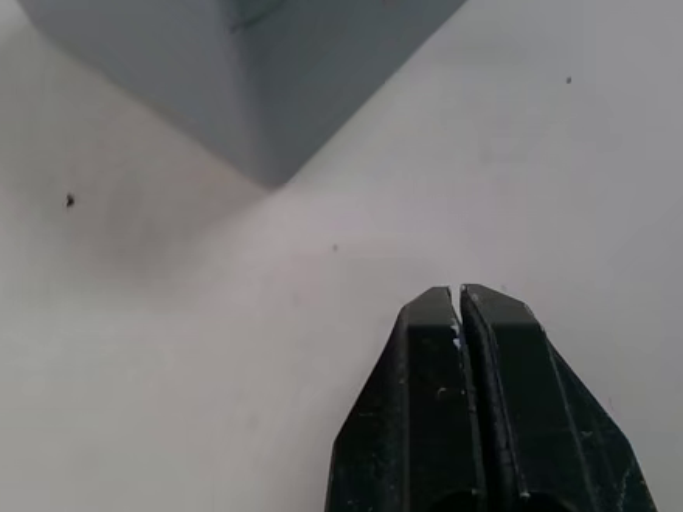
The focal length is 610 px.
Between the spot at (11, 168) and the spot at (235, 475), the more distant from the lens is the spot at (11, 168).
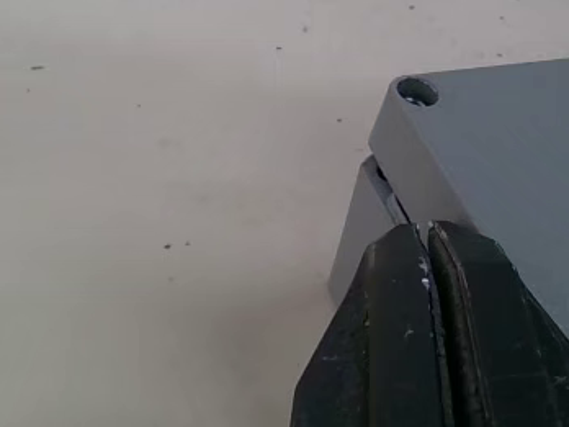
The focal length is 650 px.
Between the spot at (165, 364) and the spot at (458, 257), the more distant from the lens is the spot at (165, 364).
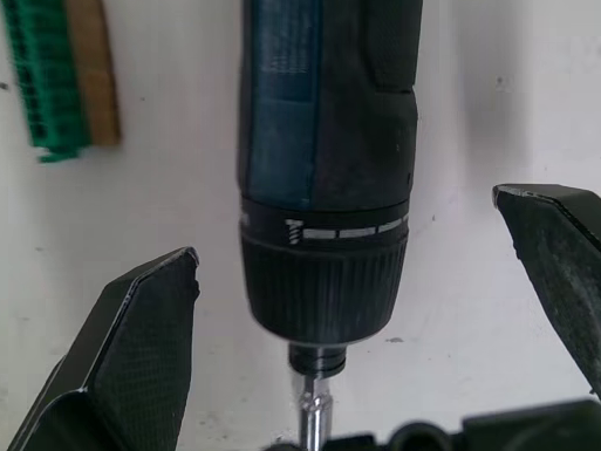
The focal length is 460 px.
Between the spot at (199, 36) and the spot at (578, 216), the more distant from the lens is the spot at (199, 36).
